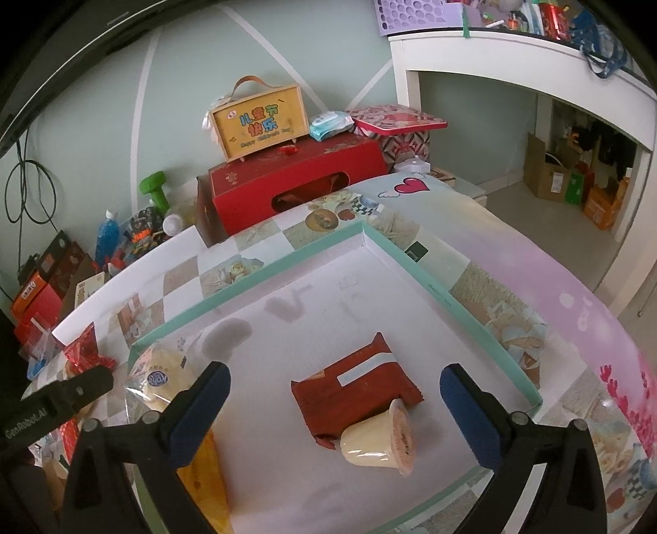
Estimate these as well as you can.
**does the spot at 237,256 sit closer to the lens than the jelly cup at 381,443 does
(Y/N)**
N

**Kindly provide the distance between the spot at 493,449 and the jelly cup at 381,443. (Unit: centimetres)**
7.0 centimetres

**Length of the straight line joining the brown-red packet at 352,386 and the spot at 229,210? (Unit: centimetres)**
35.6 centimetres

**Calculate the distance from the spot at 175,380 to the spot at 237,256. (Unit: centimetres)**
18.7 centimetres

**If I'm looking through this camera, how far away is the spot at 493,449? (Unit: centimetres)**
5.6 centimetres

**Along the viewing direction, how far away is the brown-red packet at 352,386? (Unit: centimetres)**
15.0 centimetres

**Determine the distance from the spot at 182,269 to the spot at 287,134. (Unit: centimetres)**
37.8 centimetres

